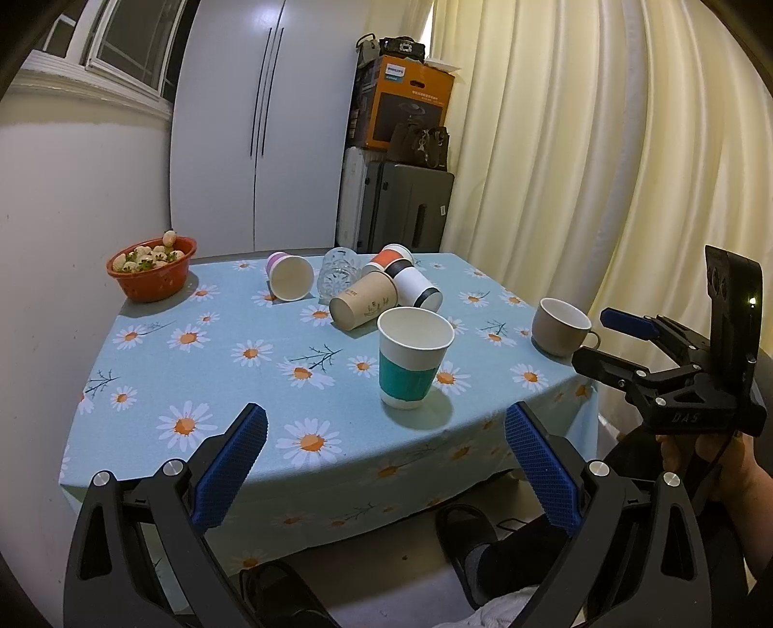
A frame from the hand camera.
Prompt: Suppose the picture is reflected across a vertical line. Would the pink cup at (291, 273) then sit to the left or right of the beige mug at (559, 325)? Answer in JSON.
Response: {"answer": "right"}

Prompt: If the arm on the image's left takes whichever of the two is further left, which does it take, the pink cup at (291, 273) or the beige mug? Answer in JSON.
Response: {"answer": "the pink cup"}

